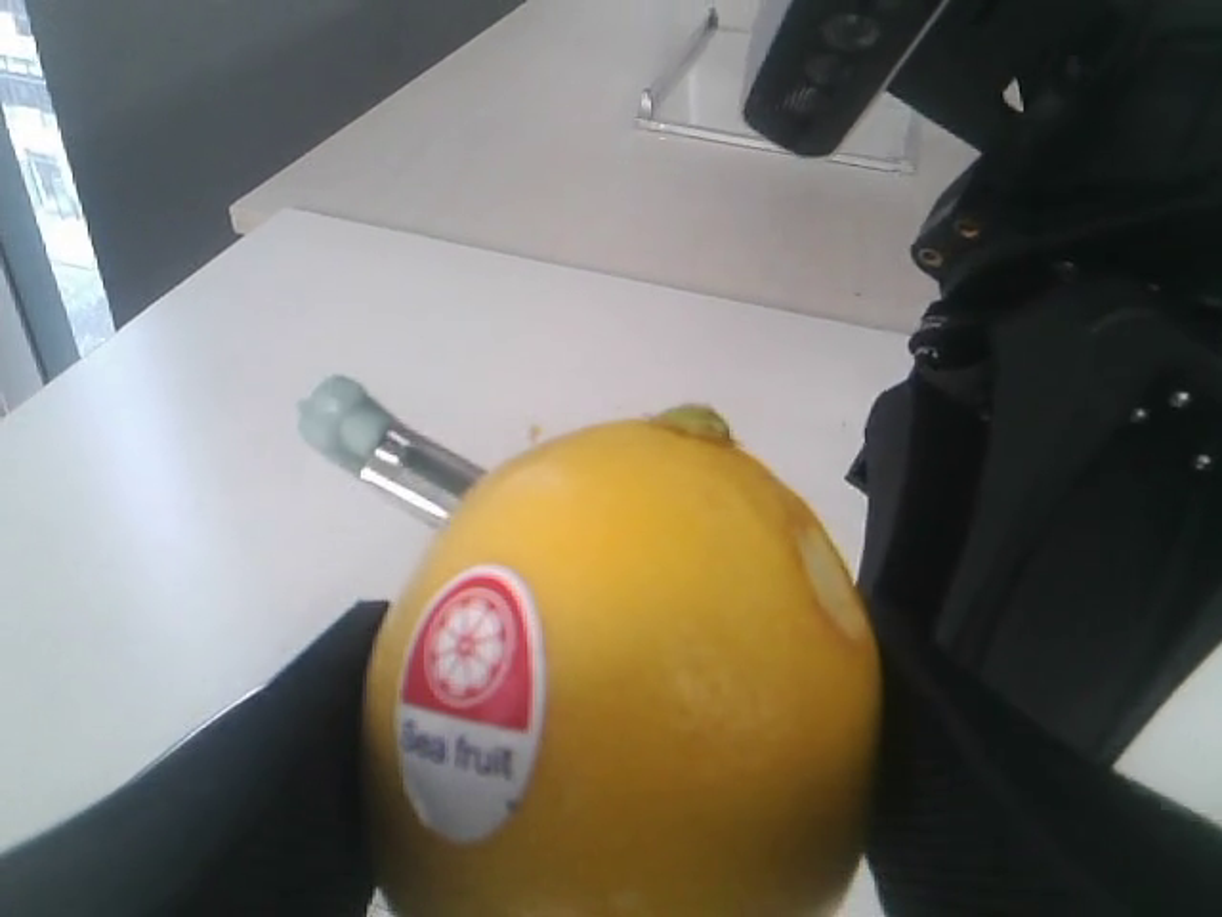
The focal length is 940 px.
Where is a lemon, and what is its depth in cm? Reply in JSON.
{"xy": [632, 669], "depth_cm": 8.4}
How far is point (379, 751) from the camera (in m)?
0.094
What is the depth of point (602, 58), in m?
0.968
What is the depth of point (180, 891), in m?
0.061
